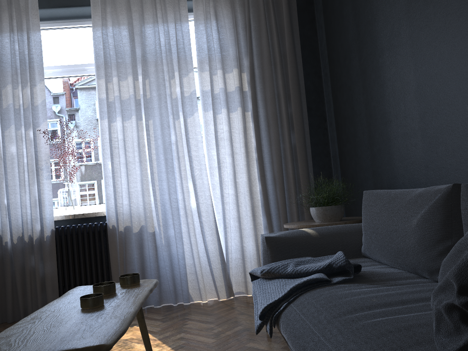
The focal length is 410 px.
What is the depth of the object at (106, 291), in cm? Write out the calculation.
Edges: (80, 306), (138, 273)
True span ≈ 21.5 cm
Apparent span = √((138 − 80)² + (306 − 273)²) = 67 px
Depth = focal length × true span / apparent span = 410 × 21.5 / 67 = 131.6 cm
